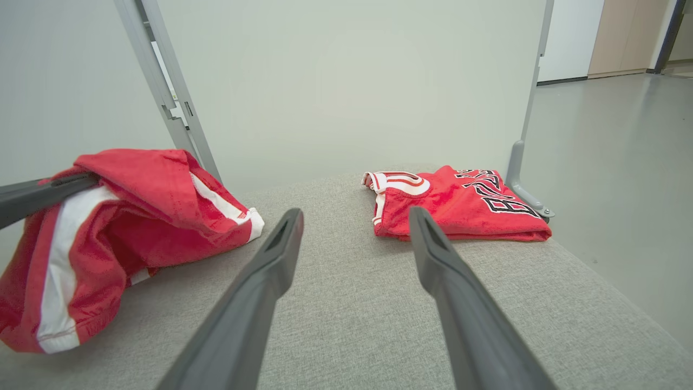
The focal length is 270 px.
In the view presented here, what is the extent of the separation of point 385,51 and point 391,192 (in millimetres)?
545

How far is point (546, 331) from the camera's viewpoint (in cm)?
20.7

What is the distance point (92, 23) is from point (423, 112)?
0.811m

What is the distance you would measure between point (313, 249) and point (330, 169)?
505 mm

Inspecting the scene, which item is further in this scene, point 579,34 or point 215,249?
point 579,34

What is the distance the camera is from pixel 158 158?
244 mm

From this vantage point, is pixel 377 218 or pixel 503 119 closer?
pixel 377 218

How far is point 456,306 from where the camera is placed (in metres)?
0.070

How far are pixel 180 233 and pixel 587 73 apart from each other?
4253 mm

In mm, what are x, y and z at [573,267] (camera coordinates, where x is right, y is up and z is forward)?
(230, -74, 263)

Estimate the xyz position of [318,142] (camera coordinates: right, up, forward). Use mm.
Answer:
(-76, 145, 754)

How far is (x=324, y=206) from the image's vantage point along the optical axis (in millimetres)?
398

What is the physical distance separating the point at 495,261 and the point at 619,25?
4.162 metres

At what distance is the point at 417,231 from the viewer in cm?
9.6

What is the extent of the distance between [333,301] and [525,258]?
204 mm

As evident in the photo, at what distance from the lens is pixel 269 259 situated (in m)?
0.079

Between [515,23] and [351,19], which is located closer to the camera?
[351,19]

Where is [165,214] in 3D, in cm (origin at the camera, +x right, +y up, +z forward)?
(-15.0, -1.7, 22.1)

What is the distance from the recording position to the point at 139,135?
65.3 centimetres

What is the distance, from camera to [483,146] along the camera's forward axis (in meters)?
0.877

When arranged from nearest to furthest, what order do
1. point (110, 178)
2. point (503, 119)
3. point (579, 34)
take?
1. point (110, 178)
2. point (503, 119)
3. point (579, 34)

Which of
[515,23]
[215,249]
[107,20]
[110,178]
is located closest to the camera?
[110,178]

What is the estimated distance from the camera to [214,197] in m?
0.279
